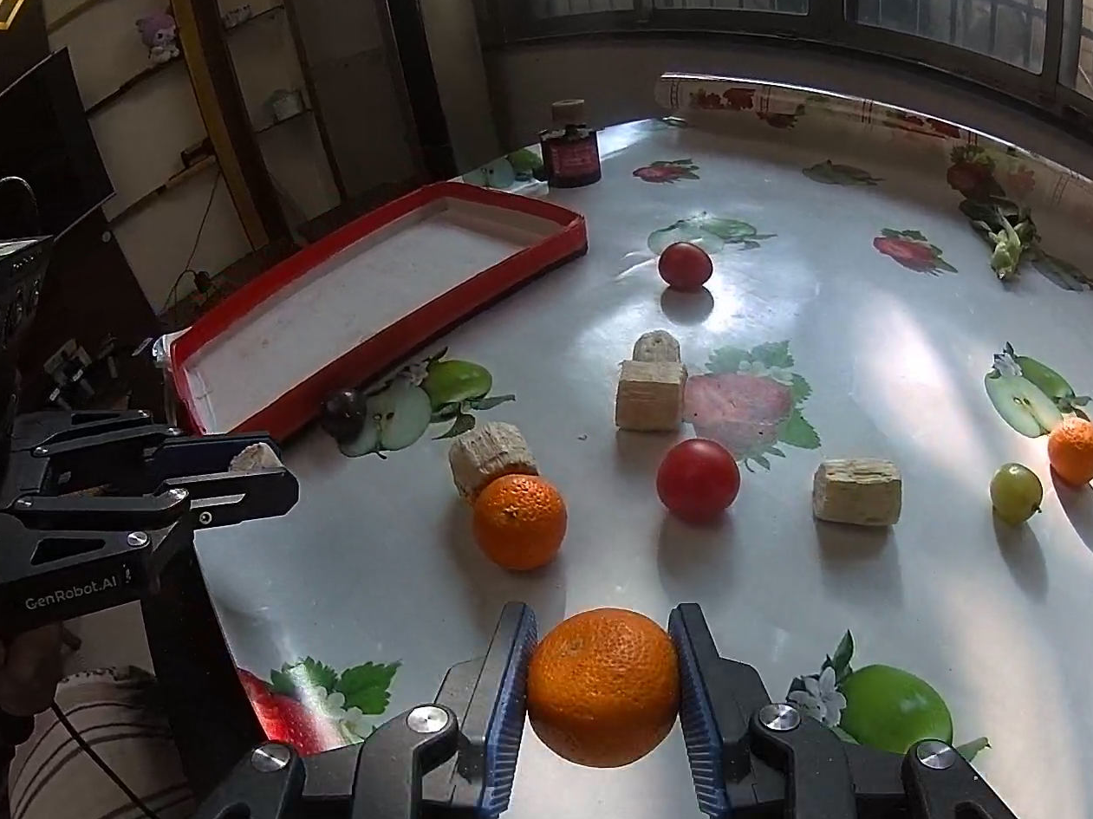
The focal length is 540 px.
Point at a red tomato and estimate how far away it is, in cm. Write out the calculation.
Pixel: (697, 476)
Opposite edges: (668, 509), (726, 450)
Size in pixels = √((726 − 668)² + (509 − 450)²) = 83 px
Real size ≈ 3.2 cm
Distance = focal length × real size ÷ size in pixels = 540 × 3.2 ÷ 83 = 20.8 cm
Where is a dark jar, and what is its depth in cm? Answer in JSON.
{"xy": [567, 147], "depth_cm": 45.3}
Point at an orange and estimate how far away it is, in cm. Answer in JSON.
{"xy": [606, 676], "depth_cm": 9.8}
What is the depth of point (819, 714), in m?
0.160
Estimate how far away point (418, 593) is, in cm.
20.7
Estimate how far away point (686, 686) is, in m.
0.097
